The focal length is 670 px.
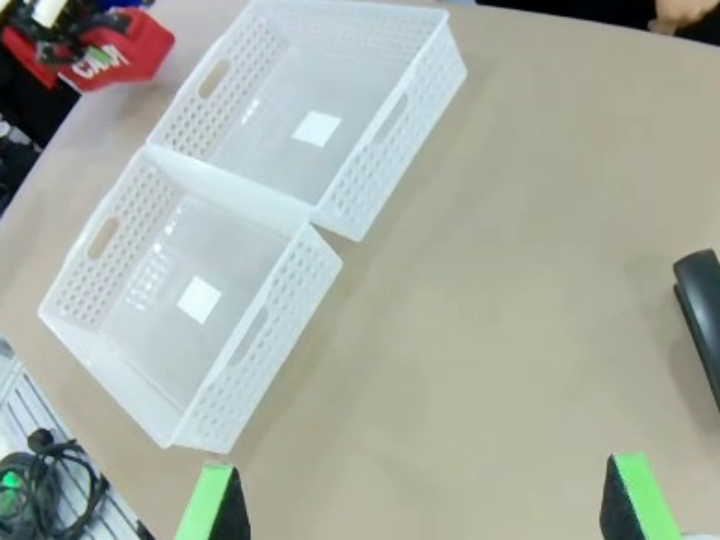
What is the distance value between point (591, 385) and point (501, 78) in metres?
0.298

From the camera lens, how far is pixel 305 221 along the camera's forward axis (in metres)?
0.514

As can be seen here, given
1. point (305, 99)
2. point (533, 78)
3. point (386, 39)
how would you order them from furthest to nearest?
point (305, 99)
point (386, 39)
point (533, 78)

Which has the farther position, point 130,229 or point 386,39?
point 130,229

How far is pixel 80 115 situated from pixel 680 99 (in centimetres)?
88.7

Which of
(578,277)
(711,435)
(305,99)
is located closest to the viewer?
(711,435)

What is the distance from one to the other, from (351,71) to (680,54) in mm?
334

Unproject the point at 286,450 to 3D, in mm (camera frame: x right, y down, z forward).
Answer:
(-60, 143, 523)

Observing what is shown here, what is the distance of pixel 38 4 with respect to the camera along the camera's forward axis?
712 mm

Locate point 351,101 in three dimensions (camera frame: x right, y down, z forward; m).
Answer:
(-0.010, -0.170, 0.666)

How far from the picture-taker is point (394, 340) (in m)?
0.518

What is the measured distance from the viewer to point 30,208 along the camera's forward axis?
957 mm

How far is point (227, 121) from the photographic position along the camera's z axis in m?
0.746

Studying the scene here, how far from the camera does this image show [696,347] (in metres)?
0.394

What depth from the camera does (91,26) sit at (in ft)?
2.630

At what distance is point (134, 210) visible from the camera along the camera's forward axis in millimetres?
709

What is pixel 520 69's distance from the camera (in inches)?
22.70

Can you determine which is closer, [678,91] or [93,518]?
[678,91]

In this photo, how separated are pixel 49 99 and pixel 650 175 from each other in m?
1.940

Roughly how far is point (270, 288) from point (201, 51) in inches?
20.38

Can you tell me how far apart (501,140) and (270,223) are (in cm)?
22.4

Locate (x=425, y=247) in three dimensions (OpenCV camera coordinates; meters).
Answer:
(0.053, -0.018, 0.542)
